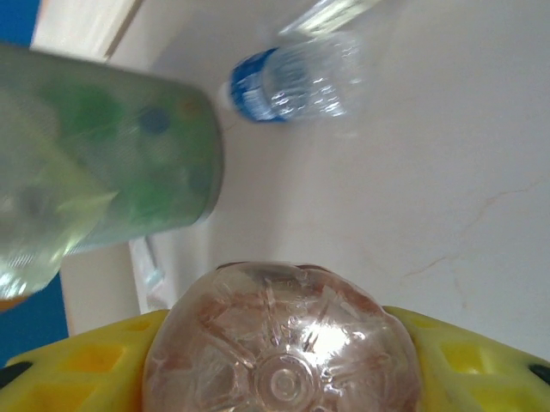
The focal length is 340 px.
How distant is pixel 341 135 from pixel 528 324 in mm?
193

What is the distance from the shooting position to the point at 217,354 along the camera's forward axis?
0.064 metres

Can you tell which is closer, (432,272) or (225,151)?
(432,272)

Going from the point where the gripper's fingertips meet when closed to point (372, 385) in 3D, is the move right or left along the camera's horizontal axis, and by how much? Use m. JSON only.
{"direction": "right", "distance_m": 0.018}

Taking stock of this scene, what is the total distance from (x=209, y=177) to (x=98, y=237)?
14.6 centimetres

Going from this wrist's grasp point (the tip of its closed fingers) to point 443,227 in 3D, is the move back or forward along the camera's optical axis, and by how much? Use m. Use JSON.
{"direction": "forward", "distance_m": 0.149}

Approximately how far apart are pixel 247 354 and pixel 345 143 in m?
0.260

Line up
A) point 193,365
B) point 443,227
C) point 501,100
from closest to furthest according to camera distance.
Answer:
point 193,365, point 501,100, point 443,227

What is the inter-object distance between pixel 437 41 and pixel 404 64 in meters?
0.026

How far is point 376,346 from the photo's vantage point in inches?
2.71

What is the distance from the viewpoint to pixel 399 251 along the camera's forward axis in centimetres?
27.1

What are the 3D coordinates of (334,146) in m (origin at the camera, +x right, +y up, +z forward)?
(0.056, 0.055, 0.309)

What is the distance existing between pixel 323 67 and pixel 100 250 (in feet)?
2.202

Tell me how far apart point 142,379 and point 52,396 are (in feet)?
0.049

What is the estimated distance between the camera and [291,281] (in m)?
0.073

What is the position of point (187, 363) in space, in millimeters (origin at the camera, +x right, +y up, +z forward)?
(-16, -30, 63)

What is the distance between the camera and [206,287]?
73 mm

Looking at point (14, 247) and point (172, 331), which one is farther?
point (14, 247)

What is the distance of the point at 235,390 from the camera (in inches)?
2.43

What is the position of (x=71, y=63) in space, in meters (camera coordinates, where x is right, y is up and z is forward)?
(-0.208, 0.147, 0.345)

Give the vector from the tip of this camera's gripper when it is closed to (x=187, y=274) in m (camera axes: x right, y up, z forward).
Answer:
(-0.139, -0.076, 0.449)

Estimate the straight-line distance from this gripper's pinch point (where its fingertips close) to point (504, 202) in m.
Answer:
0.193

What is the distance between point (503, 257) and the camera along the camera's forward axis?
0.218 metres

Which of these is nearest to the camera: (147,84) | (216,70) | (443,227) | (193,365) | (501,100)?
(193,365)

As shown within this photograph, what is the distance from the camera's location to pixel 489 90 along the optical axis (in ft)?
0.704

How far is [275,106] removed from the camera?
29.3cm

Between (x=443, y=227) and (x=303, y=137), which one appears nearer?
(x=443, y=227)
